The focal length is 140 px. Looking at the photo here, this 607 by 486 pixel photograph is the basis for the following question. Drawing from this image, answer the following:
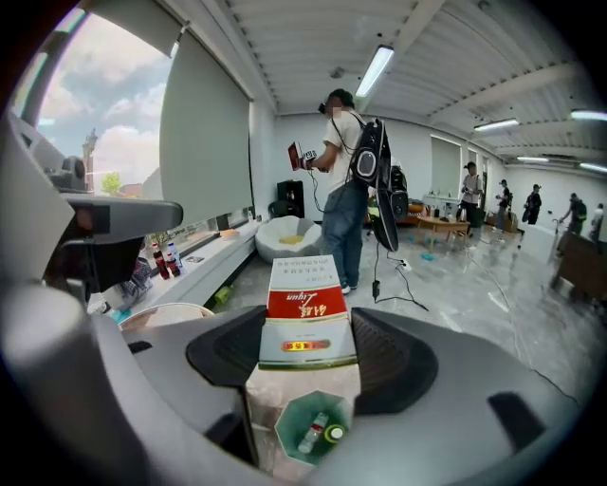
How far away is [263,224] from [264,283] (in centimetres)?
111.1

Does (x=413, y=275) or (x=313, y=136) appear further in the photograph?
(x=313, y=136)

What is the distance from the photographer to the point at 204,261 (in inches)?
36.76

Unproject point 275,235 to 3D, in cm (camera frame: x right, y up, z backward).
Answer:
(-43.0, 5.4, -186.0)

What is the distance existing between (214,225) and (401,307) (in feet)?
6.743

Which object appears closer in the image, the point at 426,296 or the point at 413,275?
the point at 426,296

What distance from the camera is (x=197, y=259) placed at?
951 millimetres

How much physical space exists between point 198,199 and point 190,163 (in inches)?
12.90

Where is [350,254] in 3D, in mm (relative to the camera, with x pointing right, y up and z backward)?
(333, -118, -1098)

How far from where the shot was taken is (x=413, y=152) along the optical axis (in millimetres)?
2799

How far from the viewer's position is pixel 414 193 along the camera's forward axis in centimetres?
314.4

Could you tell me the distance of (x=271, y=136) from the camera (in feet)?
8.586

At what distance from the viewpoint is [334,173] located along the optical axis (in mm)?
906

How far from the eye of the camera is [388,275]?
1305 mm

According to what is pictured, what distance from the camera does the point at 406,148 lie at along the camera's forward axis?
9.160 ft

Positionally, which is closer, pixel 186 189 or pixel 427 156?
pixel 186 189

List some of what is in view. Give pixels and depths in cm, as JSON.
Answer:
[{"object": "backpack", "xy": [371, 155], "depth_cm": 69.9}]

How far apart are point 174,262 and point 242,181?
160.9 centimetres
